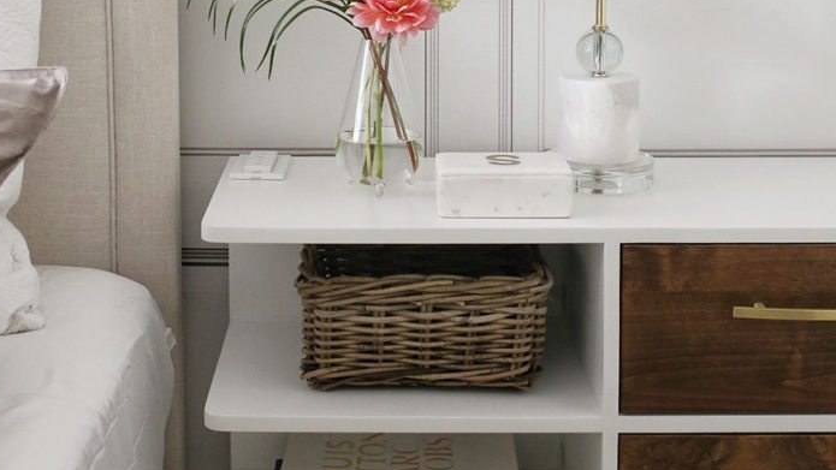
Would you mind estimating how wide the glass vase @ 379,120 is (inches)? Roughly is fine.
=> roughly 3 in
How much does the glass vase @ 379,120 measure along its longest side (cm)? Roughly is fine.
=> roughly 17 cm
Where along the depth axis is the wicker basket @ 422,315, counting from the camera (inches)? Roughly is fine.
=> roughly 75 in
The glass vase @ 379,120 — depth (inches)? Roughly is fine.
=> roughly 79 in
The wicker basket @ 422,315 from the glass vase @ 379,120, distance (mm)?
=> roughly 232 mm
